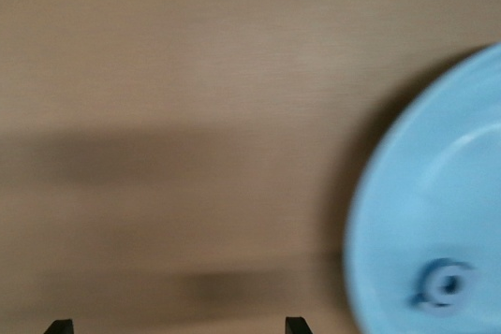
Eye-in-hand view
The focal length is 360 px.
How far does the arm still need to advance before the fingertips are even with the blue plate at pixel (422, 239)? Around 3.1 centimetres to go.
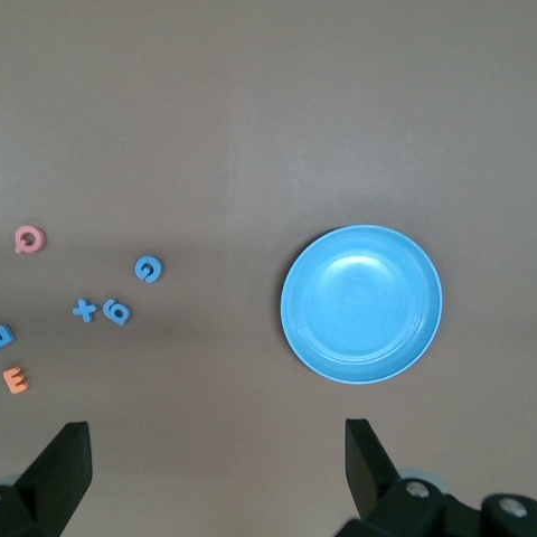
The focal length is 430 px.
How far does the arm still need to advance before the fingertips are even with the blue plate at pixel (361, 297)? Around 38.1 centimetres to go.
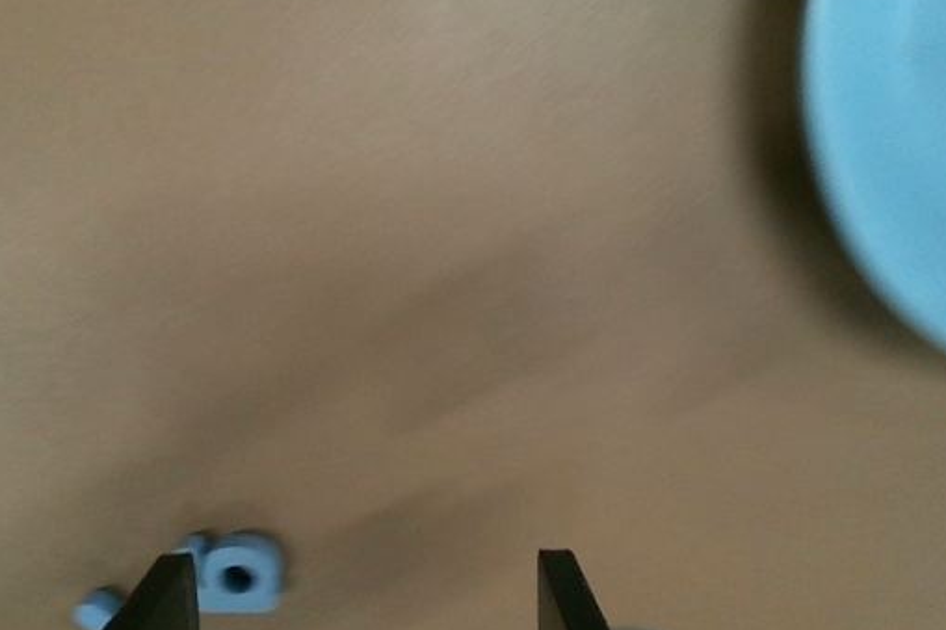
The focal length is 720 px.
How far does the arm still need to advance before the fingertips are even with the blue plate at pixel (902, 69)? Around 5.0 centimetres to go.
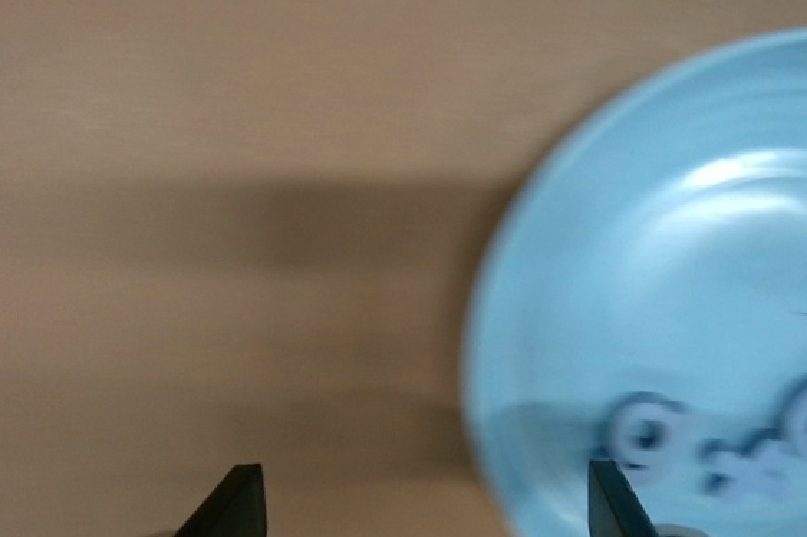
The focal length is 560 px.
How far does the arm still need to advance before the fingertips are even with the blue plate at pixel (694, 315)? Around 2.3 centimetres to go.
